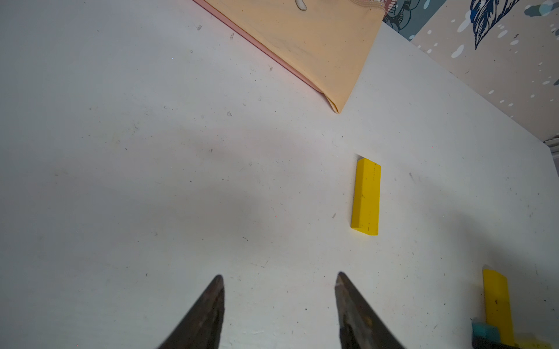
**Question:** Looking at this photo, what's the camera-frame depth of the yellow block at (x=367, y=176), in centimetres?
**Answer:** 25.8

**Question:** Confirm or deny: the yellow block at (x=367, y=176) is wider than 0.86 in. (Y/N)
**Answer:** Y.

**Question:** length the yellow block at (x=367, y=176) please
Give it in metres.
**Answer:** 0.092

